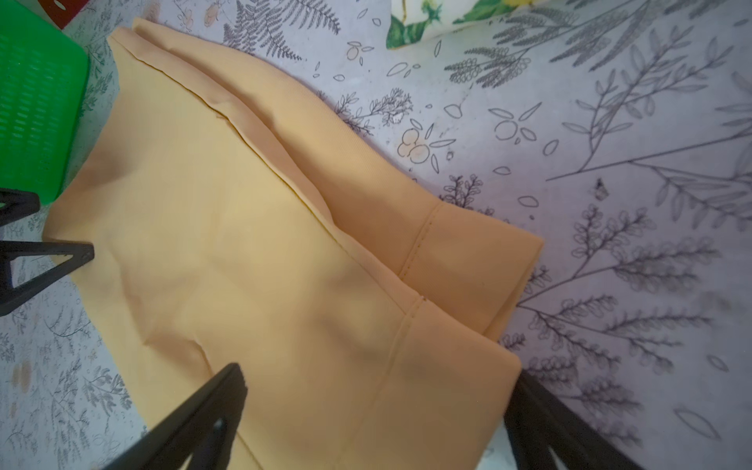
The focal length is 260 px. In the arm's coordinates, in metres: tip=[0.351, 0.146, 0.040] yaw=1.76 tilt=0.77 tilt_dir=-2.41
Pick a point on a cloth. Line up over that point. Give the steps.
Cloth: pixel (262, 263)
Going straight down, the gripper lands at: (400, 360)
Offset right in the picture ≈ -0.077 m
Offset up in the picture ≈ 0.042 m
Picture right, in the arm's axes = (cos(yaw), sin(yaw)) = (cos(1.76), sin(1.76)) = (-0.188, 0.982)
Picture up, in the arm's axes = (-sin(yaw), cos(yaw)) = (-0.982, -0.188)
Move = offset right × picture right + offset up × picture up = -0.077 × (-0.188, 0.982) + 0.042 × (-0.982, -0.188) = (-0.027, -0.084) m
New position = tip + move = (0.351, 0.146) + (-0.027, -0.084) = (0.324, 0.062) m
Length of the move = √((-0.027)² + (-0.084)²) = 0.088 m
Lined up before the move (within 0.02 m)? 0.088 ≥ 0.02, so no
